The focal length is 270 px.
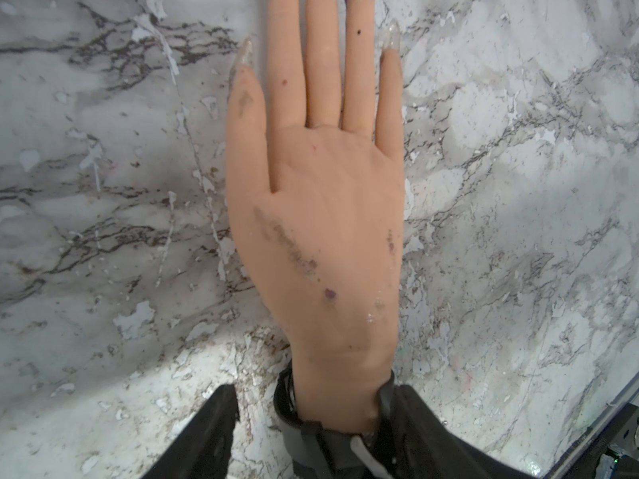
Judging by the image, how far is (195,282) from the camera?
12.4cm

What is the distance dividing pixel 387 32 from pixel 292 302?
0.164 meters

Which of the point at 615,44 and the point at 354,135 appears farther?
the point at 615,44

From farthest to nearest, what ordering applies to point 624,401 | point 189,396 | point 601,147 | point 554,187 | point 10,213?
point 624,401 → point 601,147 → point 554,187 → point 189,396 → point 10,213

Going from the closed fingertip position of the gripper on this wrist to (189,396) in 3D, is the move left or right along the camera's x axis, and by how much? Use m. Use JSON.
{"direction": "left", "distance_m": 0.059}

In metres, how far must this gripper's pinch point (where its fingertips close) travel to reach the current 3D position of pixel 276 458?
0.083

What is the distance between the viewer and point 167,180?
117 millimetres

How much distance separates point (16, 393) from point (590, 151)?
1.528 ft

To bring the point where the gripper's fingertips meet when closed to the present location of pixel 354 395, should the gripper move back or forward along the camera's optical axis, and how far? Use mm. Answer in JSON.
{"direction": "forward", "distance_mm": 19}

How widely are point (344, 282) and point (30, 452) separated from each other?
13.8 cm

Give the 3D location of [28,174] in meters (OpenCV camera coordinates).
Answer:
(-0.109, -0.023, 0.097)

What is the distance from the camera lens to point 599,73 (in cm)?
29.3

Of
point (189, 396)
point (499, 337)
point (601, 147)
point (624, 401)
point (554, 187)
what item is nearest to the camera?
point (189, 396)

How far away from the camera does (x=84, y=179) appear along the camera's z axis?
104 millimetres

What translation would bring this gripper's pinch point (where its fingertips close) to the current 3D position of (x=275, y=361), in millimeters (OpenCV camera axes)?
(-20, 10, 50)

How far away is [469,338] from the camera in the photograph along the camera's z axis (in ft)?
0.713

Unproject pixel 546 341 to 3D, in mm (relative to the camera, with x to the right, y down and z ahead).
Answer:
(224, 94, 273)

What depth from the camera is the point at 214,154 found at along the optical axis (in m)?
0.126

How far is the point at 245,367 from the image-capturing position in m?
0.136

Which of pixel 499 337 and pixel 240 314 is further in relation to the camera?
pixel 499 337

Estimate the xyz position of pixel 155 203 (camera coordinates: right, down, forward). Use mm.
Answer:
(-73, -15, 116)

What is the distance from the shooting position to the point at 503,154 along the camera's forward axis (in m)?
0.226

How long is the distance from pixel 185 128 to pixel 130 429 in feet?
0.420

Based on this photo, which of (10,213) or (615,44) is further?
(615,44)

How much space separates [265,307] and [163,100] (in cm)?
10.2

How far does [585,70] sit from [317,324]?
0.366 metres

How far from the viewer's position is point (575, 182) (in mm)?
282
